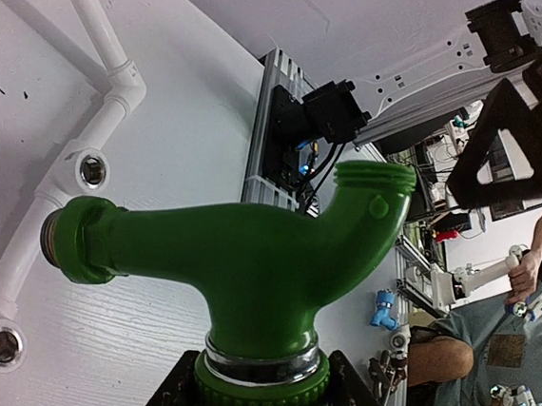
Operator: Camera-to-green faucet @ (256, 256) range?
Robot: 70 millimeters
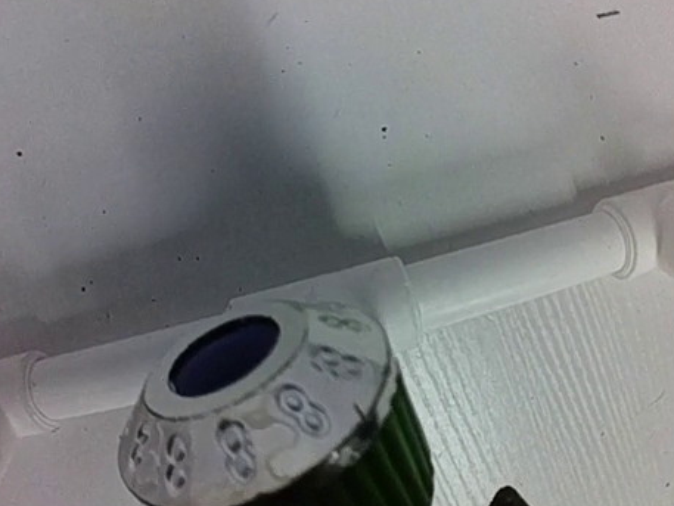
Operator: Camera-to-spot at (207, 34) range?
Robot: 195 millimeters
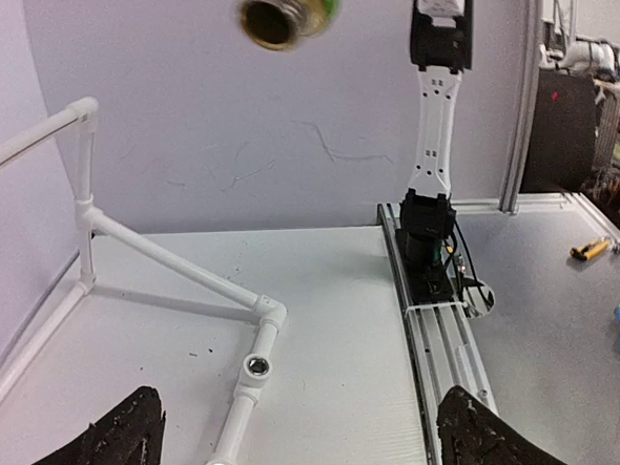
Operator: Camera-to-dark cabinet @ (565, 128) range?
Robot: 1225 millimeters
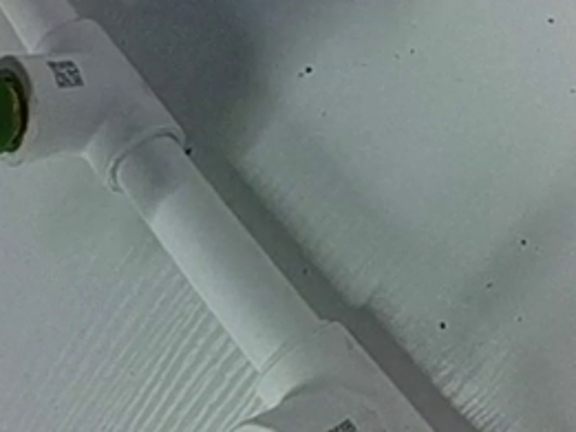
Operator: Camera-to-spot at (175, 263) range?
Robot: 250 millimeters
